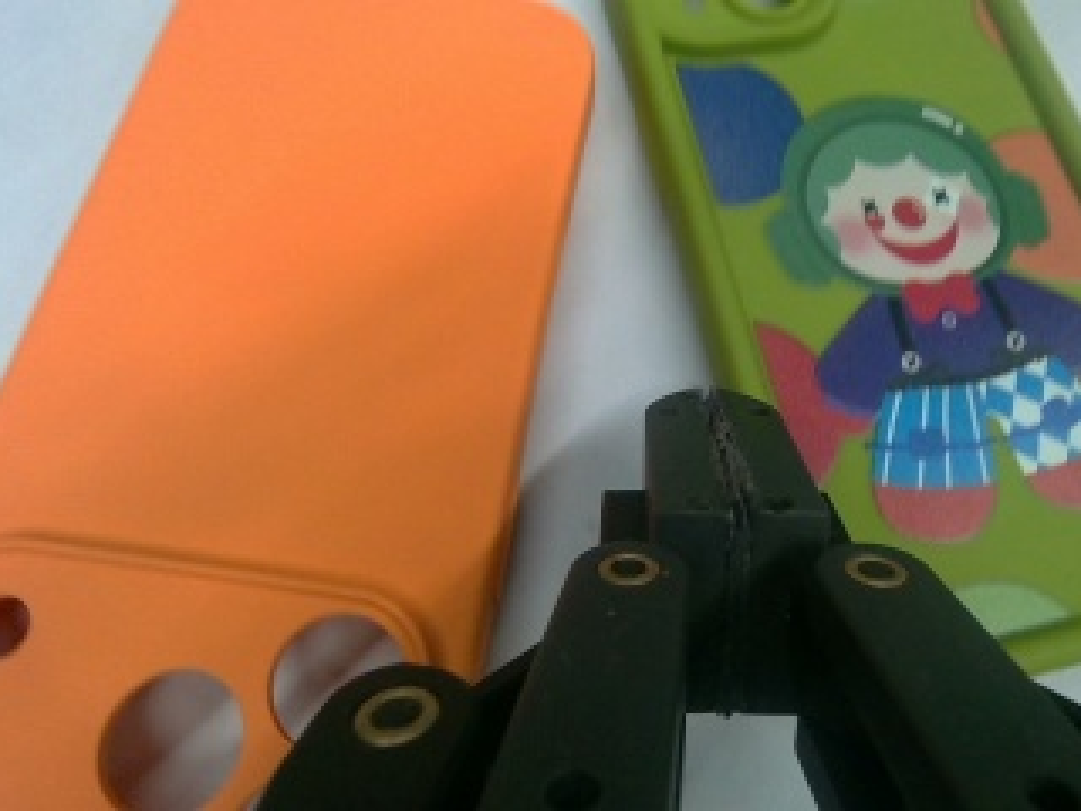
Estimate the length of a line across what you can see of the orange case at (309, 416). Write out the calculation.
Physical size ≈ 7.2 cm
Opposite edges: (15, 362), (520, 455)
Size in the image = √((520 − 15)² + (455 − 362)²) = 513 px
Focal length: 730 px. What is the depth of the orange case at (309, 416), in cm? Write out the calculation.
Distance from the camera = focal length × physical size / size in the image = 730 × 7.2 / 513 = 10.2 cm
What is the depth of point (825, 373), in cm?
10.8
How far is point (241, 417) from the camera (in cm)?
10.2
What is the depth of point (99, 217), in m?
0.11
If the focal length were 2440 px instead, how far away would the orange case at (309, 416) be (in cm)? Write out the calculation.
Distance from the camera = focal length × physical size / size in the image = 2440 × 7.2 / 513 = 34.2 cm
